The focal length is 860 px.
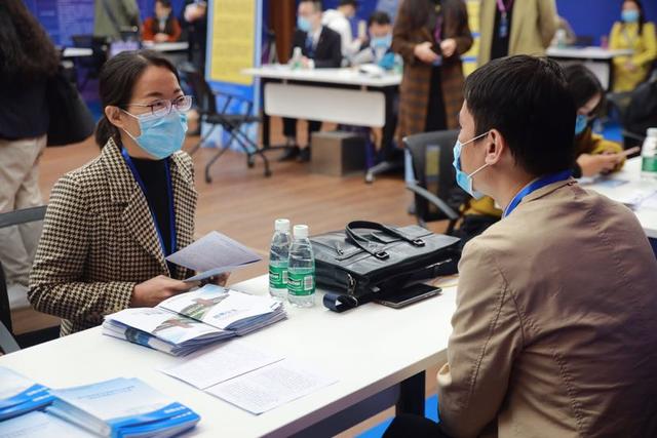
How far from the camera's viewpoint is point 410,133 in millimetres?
6234

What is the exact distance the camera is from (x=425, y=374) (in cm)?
223

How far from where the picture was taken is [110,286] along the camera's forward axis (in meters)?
2.34

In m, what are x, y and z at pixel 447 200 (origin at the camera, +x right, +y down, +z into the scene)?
(0.55, -0.09, 3.99)

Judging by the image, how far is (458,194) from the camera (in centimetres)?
397

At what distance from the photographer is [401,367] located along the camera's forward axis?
1891mm

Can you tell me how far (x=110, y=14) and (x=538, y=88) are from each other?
1113 cm

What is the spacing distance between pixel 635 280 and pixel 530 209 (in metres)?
0.24

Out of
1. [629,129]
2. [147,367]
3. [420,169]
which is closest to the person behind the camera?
[147,367]

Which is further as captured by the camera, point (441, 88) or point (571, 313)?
point (441, 88)

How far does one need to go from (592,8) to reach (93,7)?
6836mm

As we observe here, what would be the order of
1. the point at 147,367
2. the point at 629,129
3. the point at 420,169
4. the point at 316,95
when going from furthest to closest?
the point at 316,95, the point at 629,129, the point at 420,169, the point at 147,367

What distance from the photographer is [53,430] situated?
1589mm

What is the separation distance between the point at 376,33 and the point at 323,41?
1.69 ft

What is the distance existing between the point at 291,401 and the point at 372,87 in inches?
226

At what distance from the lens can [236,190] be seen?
7.01m

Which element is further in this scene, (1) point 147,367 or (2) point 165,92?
(2) point 165,92

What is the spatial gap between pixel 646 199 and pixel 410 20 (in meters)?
3.17

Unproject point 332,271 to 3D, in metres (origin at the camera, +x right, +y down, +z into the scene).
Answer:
(0.01, 0.14, 2.31)

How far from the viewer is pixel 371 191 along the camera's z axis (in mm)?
6945

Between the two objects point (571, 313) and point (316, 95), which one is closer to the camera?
point (571, 313)

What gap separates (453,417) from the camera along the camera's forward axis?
1.70 metres

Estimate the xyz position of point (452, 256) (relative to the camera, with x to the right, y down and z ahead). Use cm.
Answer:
(36, 11, 252)
